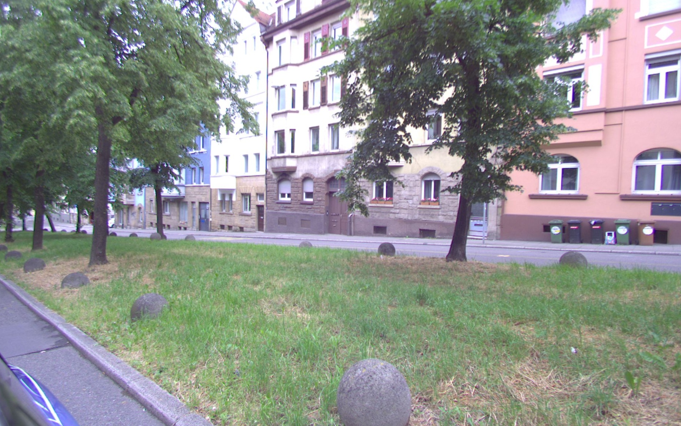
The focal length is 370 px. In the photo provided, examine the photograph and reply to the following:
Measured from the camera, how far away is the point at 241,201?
31314mm

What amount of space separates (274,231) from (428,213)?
13.0 meters

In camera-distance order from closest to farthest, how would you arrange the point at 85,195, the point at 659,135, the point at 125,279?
the point at 125,279
the point at 659,135
the point at 85,195

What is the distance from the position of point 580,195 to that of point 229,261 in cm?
1395

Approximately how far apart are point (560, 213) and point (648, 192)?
2914 mm

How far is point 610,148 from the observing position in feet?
47.2

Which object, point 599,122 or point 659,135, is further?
point 599,122

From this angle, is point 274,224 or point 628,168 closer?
point 628,168

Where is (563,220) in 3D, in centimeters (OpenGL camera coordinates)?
(905, -29, -1505)

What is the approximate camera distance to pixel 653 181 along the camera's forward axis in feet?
45.8

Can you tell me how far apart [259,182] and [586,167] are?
72.2 ft

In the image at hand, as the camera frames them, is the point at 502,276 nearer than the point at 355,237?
Yes

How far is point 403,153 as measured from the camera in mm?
7303

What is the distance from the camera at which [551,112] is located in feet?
20.7

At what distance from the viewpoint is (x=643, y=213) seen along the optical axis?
13795 mm

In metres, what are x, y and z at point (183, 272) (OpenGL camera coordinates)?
(-3.44, -1.26, -8.02)

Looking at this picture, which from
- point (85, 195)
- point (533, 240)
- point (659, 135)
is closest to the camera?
point (659, 135)

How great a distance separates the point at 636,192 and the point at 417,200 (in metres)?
9.24

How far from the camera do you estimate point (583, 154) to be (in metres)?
15.0

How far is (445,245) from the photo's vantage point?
16326 millimetres

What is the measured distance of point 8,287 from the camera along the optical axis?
7916mm

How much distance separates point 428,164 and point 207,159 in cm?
2322

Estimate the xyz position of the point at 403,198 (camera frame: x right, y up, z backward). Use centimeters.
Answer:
(351, 77, -2058)
